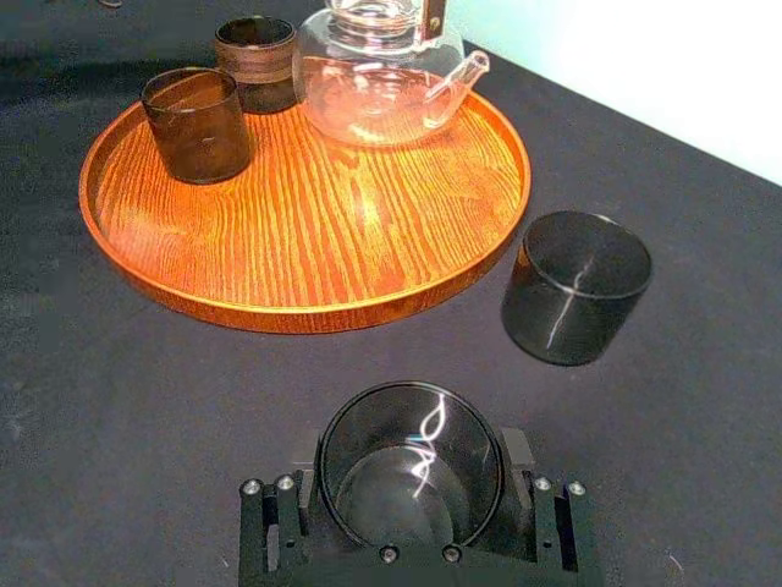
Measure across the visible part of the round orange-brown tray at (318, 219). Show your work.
Real size ≈ 28.8 cm
Opposite edges: (86, 222), (526, 208)
Size in the image = sqrt((526 - 86)^2 + (222 - 208)^2) = 440 px
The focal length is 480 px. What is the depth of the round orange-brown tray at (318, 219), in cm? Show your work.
Depth = focal length * real size / size in the image = 480 * 28.8 / 440 = 31.4 cm
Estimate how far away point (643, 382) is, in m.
0.260
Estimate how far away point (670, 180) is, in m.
0.387
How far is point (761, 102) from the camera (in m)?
0.376
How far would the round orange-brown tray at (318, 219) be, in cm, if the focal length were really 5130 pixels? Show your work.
Depth = focal length * real size / size in the image = 5130 * 28.8 / 440 = 335.8 cm
